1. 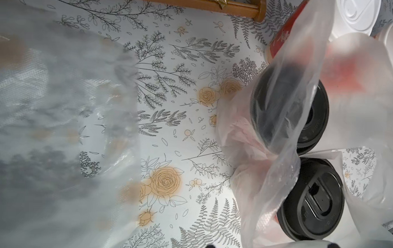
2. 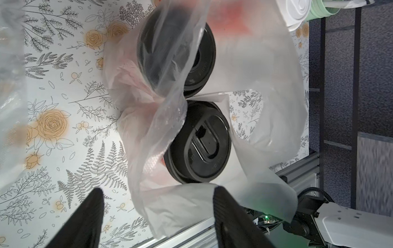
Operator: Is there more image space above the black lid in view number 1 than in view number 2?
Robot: Yes
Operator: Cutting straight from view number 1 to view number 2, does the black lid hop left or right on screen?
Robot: Left
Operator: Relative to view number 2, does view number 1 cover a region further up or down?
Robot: Up
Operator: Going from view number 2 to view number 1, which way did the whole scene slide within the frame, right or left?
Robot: Right
